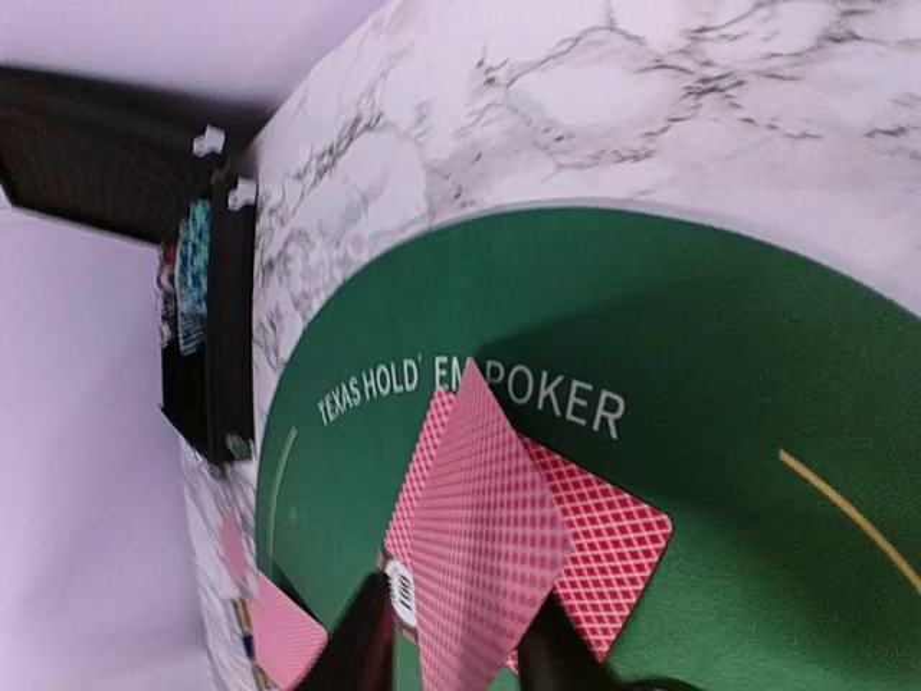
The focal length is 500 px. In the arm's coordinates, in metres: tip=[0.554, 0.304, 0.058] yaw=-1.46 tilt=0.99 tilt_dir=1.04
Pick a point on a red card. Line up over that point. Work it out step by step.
Red card: pixel (289, 639)
Spot straight below the gripper: (568, 548)
Offset right in the image ≈ -0.214 m
Offset up in the image ≈ -0.128 m
Image right, in the arm's axes = (cos(yaw), sin(yaw)) = (cos(-1.46), sin(-1.46)) = (0.111, -0.994)
Image up, in the arm's axes = (-sin(yaw), cos(yaw)) = (0.994, 0.111)
Move = offset right * image right + offset up * image up = -0.214 * (0.111, -0.994) + (-0.128) * (0.994, 0.111) = (-0.151, 0.199) m
Target = tip + move = (0.554, 0.304) + (-0.151, 0.199) = (0.403, 0.503) m
Distance to move = sqrt((-0.151)^2 + 0.199^2) = 0.250 m
Lined up before the move (within 0.02 m)? 0.250 >= 0.02, so no
